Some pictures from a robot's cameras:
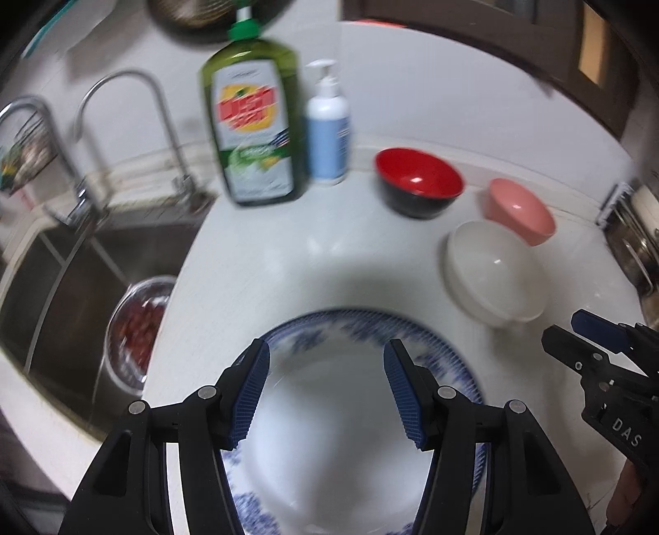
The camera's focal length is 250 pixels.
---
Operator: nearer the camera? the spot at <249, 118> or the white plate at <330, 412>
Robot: The white plate at <330, 412>.
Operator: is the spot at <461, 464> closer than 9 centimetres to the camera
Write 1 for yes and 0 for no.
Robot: 1
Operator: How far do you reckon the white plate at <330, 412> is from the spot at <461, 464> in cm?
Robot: About 15 centimetres.
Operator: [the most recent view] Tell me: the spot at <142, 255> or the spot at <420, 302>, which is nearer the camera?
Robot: The spot at <420, 302>.
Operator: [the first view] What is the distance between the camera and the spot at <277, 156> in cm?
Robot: About 27 centimetres.
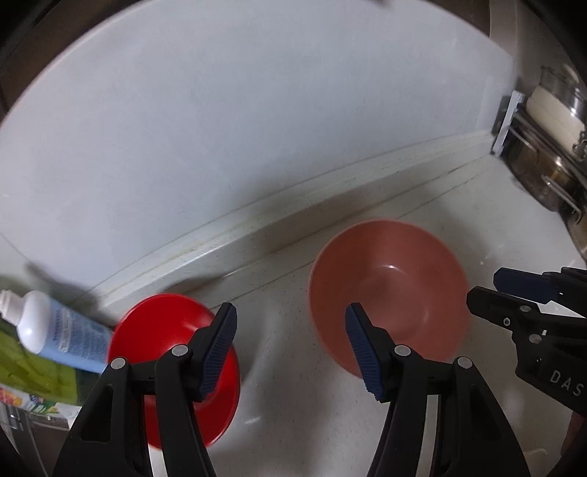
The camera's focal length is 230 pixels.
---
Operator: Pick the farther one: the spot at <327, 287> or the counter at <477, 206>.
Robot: The counter at <477, 206>.
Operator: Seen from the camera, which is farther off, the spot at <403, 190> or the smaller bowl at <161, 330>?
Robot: The spot at <403, 190>.
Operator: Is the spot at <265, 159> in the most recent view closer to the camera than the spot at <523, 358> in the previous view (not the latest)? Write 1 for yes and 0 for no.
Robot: 1
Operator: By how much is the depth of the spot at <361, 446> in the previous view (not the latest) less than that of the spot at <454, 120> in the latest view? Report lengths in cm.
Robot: 5 centimetres.
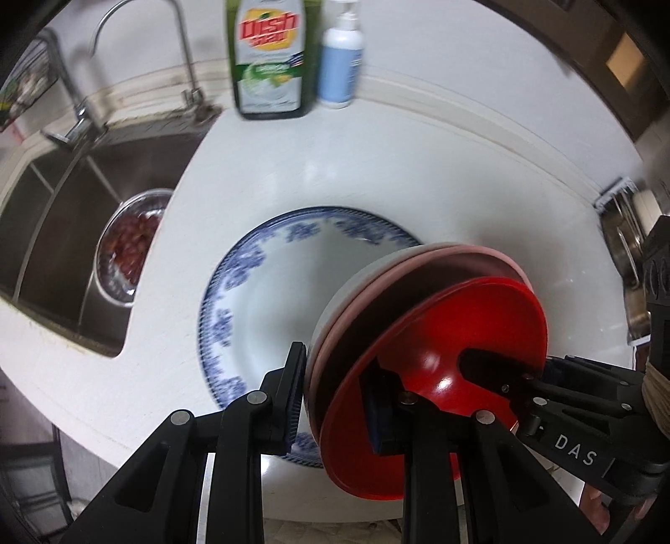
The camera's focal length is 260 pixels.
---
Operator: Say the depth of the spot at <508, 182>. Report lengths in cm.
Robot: About 34 centimetres.
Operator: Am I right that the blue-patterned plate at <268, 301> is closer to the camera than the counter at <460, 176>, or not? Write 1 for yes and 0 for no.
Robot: 1
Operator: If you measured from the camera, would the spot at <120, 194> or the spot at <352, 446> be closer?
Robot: The spot at <352, 446>.
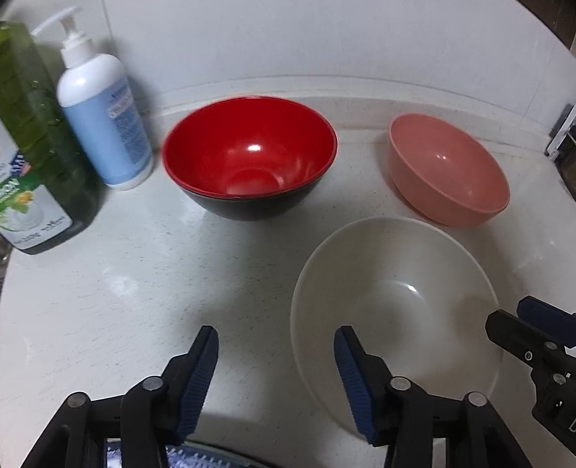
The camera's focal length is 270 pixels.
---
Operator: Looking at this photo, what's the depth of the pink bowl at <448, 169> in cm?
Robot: About 25 centimetres.
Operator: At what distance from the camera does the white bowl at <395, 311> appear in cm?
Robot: About 18 centimetres.
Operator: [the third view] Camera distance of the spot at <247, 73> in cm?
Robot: About 22 centimetres.
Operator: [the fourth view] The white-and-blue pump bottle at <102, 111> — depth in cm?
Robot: About 16 centimetres.
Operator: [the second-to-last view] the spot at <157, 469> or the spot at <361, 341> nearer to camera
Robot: The spot at <157, 469>.
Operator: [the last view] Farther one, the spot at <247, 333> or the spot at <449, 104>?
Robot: The spot at <449, 104>.
